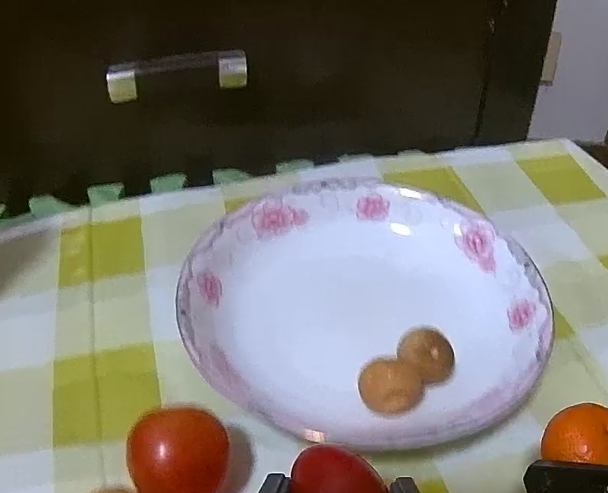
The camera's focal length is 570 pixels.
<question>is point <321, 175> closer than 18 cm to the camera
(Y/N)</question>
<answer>N</answer>
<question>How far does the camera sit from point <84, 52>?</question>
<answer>34.4 cm</answer>
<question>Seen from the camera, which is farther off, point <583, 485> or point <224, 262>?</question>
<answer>Point <224, 262></answer>
